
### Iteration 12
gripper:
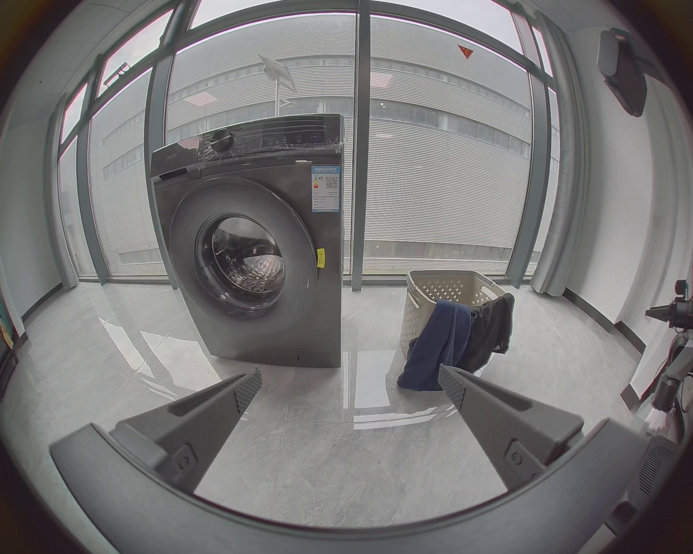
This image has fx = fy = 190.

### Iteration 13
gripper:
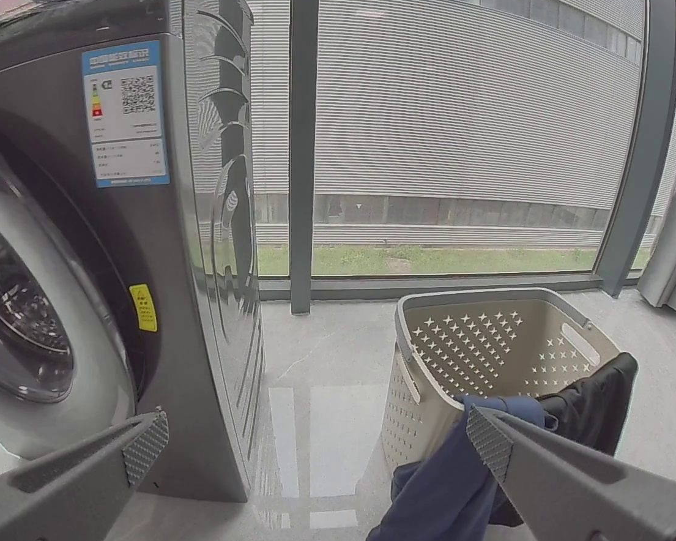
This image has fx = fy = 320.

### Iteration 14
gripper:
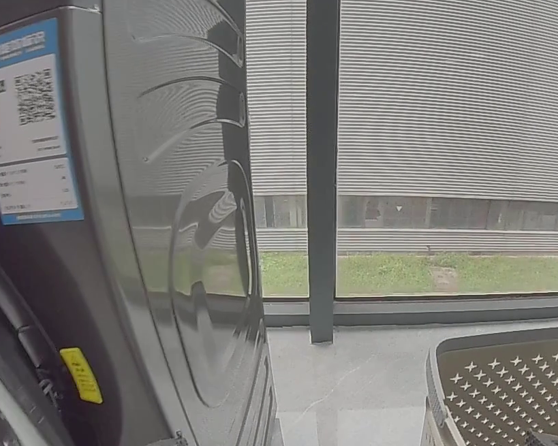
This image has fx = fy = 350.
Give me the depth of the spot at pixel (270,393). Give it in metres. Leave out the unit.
0.658
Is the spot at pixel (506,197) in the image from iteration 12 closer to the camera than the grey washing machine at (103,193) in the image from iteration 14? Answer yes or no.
no
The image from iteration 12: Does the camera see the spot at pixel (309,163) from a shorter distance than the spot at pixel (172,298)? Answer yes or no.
yes
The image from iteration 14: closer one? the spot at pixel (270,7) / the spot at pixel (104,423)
spot at pixel (104,423)
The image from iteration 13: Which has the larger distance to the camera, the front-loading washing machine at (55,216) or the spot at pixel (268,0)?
spot at pixel (268,0)
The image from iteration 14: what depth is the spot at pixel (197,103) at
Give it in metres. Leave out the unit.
0.334
